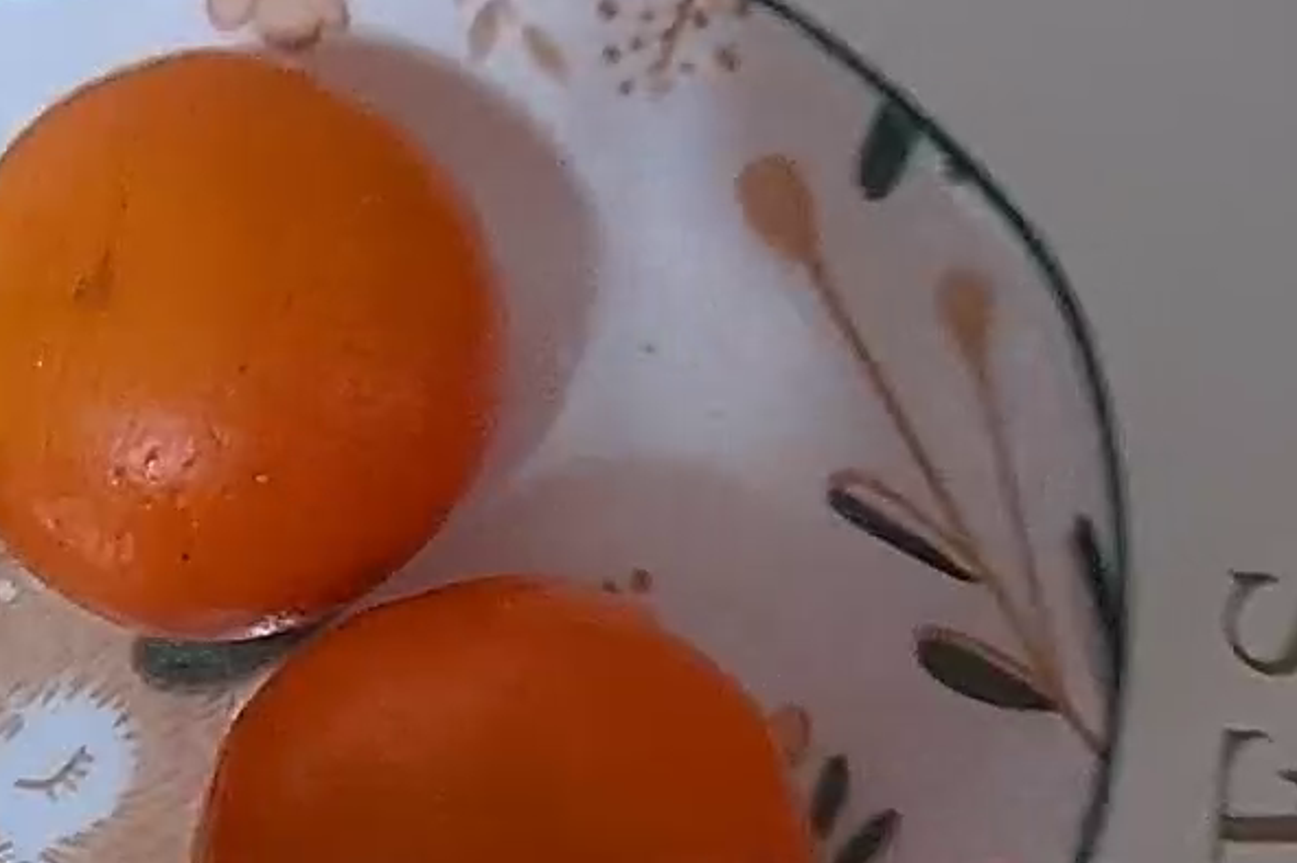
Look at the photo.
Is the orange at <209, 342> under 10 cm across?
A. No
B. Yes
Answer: B
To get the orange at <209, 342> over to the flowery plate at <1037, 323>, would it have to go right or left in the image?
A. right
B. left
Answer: A
